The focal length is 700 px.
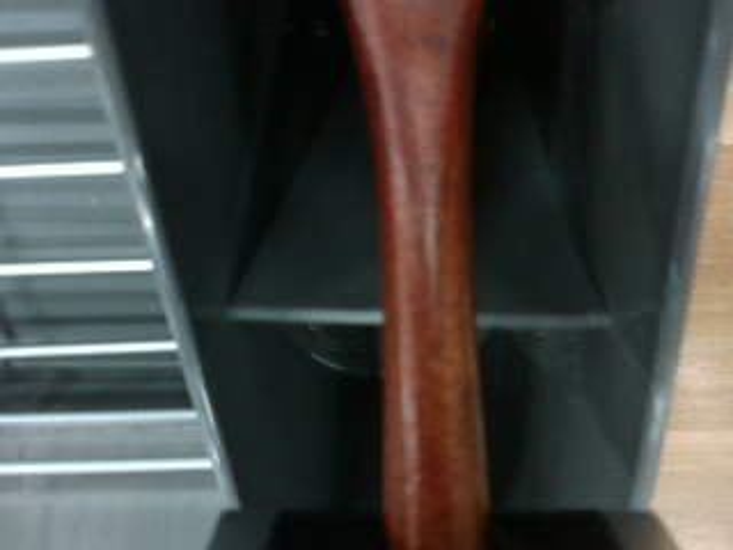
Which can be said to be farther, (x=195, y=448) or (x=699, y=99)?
(x=195, y=448)

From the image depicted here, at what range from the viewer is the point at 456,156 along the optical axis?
83mm

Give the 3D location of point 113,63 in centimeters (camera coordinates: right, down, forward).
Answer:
(-2.3, -1.8, 6.1)

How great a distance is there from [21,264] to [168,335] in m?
0.052

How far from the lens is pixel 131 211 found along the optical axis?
210 mm

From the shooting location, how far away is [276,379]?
4.59 inches

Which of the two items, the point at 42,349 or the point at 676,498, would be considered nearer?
the point at 42,349

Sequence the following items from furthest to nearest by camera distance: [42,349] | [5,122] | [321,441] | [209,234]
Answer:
[42,349]
[5,122]
[321,441]
[209,234]

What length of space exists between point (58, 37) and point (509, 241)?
0.142 m

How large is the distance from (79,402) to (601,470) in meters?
0.182

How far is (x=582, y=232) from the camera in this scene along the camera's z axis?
0.099m

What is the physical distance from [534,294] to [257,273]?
0.037 m

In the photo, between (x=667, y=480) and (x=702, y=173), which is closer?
(x=702, y=173)

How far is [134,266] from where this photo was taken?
20.1 cm

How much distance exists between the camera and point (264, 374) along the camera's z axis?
0.356 feet

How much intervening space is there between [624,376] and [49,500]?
17.3 cm

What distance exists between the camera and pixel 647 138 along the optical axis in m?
0.074

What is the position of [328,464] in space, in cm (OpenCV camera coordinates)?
(-1.2, 4.5, 16.6)

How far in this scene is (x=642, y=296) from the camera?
7.8 cm

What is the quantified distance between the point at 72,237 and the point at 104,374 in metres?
0.051

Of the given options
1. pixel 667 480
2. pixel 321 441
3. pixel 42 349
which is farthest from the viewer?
pixel 667 480

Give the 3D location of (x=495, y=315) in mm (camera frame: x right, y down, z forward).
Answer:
(15, 5, 86)

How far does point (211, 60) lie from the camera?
0.083 metres
